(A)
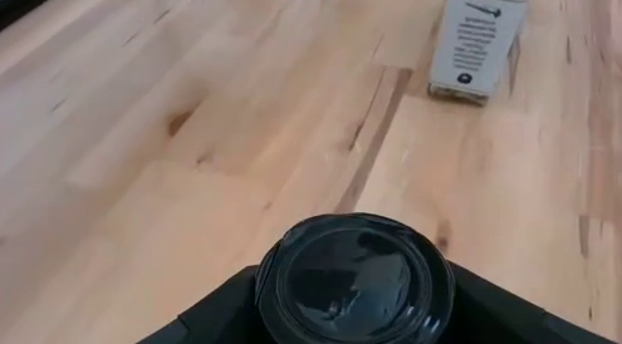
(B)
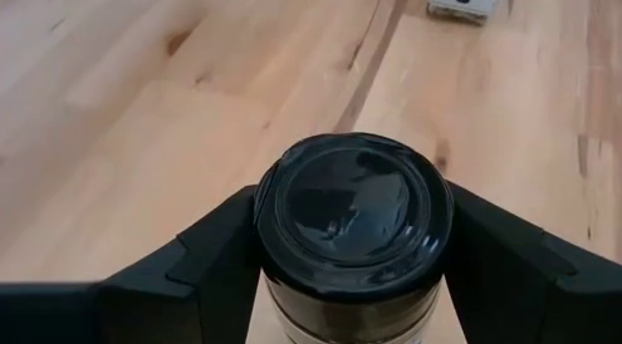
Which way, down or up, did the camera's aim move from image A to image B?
down
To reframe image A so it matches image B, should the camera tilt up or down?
down
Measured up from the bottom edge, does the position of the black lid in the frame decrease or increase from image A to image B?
increase
